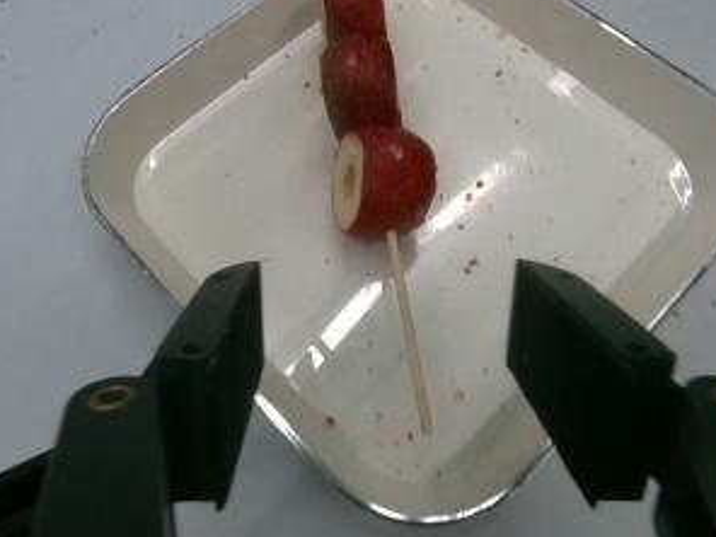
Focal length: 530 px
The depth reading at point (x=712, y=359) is 5.8 in.
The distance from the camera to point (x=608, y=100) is 6.8 in.
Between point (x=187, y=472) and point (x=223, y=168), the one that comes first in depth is point (x=187, y=472).
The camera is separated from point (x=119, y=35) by 7.3 in.
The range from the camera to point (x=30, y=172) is 6.5 in.
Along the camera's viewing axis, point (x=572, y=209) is 6.3 in out.
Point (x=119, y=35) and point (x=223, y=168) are 2.9 in apart.
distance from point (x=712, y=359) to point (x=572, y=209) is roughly 2.2 in
